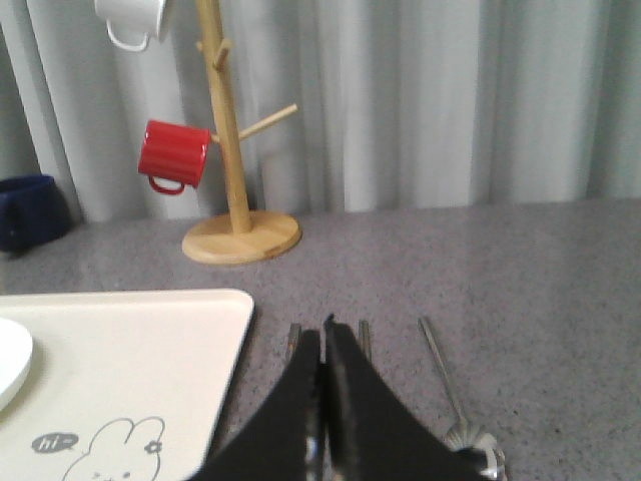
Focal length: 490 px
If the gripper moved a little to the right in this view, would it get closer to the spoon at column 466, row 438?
yes
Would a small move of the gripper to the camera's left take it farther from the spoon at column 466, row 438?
yes
